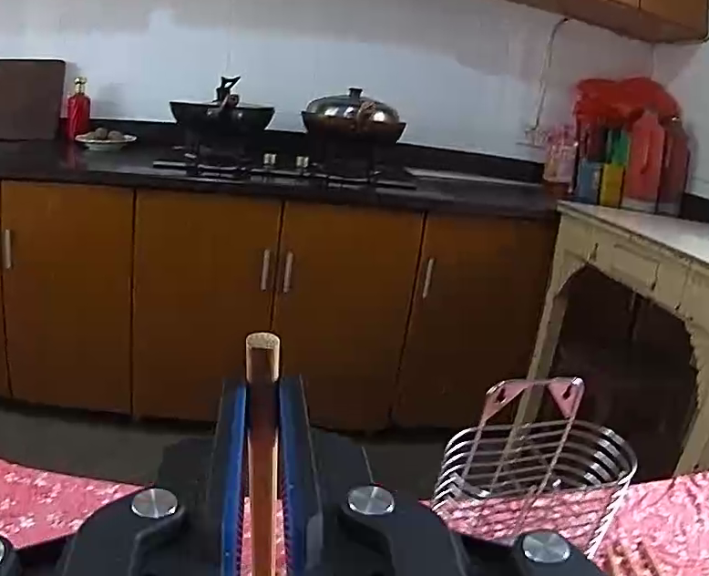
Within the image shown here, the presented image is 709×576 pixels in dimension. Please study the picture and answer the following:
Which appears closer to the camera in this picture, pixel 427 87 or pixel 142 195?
pixel 142 195

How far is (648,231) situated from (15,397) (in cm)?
174.5

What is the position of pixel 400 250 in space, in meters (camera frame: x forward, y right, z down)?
(1.470, 0.121, -0.098)

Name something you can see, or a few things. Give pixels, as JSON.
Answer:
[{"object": "chopstick", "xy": [261, 534]}]

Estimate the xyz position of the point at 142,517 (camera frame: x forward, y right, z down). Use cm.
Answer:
(6.6, -2.7, 3.1)

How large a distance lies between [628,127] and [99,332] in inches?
73.44

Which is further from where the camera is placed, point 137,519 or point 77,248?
point 77,248

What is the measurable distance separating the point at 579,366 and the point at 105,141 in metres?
1.538

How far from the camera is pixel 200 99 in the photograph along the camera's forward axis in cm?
176.6

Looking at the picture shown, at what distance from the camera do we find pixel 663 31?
5.757 feet

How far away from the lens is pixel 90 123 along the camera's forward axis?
5.575 feet

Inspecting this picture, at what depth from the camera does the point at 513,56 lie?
192.0cm

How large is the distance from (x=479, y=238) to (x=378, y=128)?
42.0 centimetres

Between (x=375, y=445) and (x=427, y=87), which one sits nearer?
(x=375, y=445)

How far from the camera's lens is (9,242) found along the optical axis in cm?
126.6

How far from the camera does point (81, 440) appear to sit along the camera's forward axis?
4.515ft

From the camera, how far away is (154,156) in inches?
59.79

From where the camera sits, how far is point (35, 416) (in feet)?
4.670
